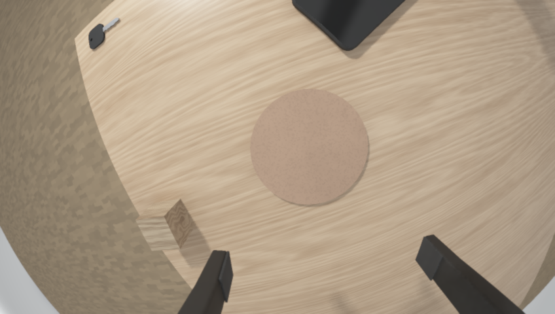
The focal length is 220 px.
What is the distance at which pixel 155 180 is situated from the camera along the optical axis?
0.202m

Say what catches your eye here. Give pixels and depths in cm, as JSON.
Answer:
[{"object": "coaster", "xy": [309, 146], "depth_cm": 18.3}, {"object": "block", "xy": [165, 225], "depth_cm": 17.3}, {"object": "key", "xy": [99, 33], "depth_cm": 15.7}]

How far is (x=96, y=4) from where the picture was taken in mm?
651

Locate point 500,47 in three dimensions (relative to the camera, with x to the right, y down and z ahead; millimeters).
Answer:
(267, -131, 145)

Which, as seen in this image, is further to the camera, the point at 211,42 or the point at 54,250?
the point at 54,250

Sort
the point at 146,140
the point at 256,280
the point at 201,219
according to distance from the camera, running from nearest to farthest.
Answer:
the point at 146,140 → the point at 201,219 → the point at 256,280

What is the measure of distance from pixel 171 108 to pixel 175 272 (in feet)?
3.907

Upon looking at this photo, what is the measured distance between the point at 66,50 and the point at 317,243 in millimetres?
1448

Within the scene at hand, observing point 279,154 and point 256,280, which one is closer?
point 279,154

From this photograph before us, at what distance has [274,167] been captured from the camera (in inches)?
7.45

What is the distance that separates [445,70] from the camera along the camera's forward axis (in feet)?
0.529

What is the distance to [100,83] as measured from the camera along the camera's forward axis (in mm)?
175

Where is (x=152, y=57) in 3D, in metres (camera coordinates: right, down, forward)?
(-0.116, -0.092, 0.169)

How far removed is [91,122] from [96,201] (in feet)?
1.467

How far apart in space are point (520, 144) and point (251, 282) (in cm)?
41.0

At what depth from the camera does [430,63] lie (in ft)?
0.528

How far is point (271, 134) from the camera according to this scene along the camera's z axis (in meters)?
0.181

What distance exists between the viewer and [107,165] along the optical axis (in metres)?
0.873
